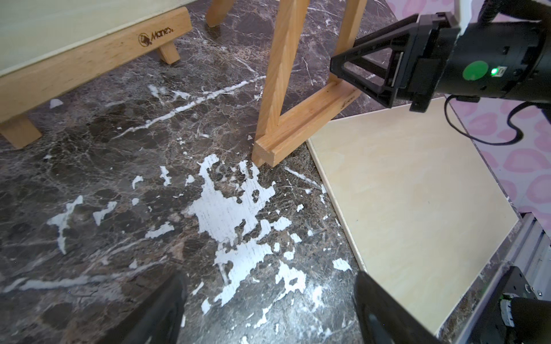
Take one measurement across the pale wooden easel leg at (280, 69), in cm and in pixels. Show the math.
Real size ≈ 2.0 cm
Opposite edges: (268, 66), (290, 72)
Apparent size = √((290 − 268)² + (72 − 66)²) = 23 px
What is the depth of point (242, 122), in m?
0.250
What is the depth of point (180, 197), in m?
0.195
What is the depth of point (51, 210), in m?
0.157
